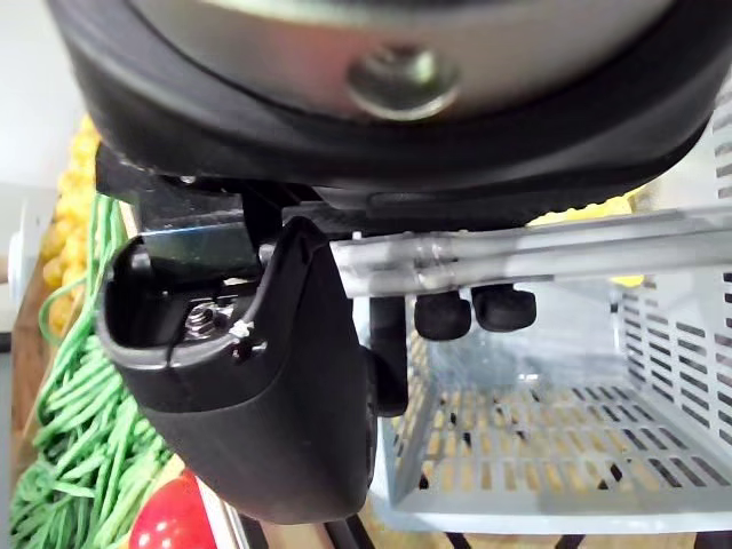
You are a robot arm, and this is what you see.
By my estimate, pixel <142, 236> is 6.1 cm from the camera.
Between pixel <412, 278> and pixel <599, 460>, the lens is nearest to pixel <412, 278>.
Pixel <599, 460> and pixel <412, 278> are 23.4 cm apart.
